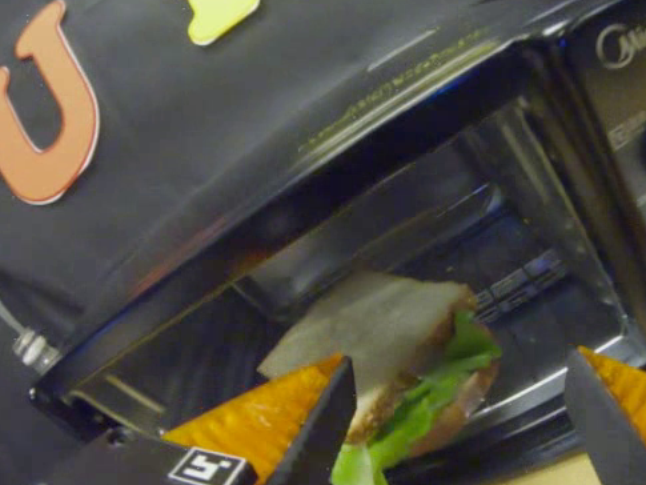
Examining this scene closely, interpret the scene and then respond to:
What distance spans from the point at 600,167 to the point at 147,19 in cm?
64.9

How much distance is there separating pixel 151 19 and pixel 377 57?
0.357m

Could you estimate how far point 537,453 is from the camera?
171 millimetres

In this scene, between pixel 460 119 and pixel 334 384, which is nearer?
pixel 460 119

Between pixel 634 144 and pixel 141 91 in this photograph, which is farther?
pixel 141 91

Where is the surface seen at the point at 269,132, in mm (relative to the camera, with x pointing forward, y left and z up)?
(570, 79, 168)

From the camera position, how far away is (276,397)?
0.125 meters

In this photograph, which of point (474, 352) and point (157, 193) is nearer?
point (474, 352)

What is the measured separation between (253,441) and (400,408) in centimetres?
15.9

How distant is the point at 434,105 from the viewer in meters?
0.093

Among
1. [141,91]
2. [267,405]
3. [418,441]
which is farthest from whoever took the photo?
[141,91]

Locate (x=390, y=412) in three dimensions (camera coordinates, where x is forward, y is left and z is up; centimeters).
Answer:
(23.4, -3.4, -11.6)

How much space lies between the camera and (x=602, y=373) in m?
0.103

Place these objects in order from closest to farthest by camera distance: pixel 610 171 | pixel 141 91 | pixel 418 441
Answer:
pixel 610 171, pixel 418 441, pixel 141 91

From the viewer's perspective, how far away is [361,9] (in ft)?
1.552

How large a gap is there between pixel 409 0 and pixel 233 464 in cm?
56.5

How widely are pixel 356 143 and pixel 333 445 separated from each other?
10.2cm

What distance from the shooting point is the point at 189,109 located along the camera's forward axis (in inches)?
22.51

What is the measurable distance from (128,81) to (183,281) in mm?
583

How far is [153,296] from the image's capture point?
0.436 feet

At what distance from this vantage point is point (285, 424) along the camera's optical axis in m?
0.109

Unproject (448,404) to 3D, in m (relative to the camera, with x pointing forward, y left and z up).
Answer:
(0.218, -0.064, -0.106)

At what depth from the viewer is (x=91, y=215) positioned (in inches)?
26.85
